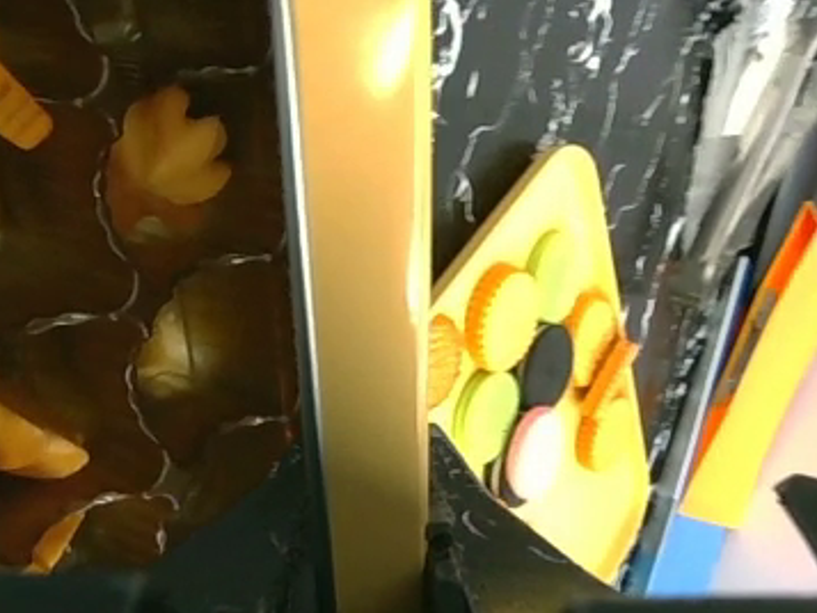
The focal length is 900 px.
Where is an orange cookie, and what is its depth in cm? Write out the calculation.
Position in the image: (500, 328)
Edge pixels: (494, 372), (509, 263)
Size in the image = √((509 - 494)² + (372 - 263)²) = 110 px
Actual size ≈ 4.8 cm
Depth = focal length × actual size / size in the image = 900 × 4.8 / 110 = 39.3 cm
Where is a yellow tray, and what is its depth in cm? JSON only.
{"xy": [591, 513], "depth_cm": 55.1}
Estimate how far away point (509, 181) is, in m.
0.40
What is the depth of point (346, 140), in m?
0.07
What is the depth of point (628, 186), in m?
0.50
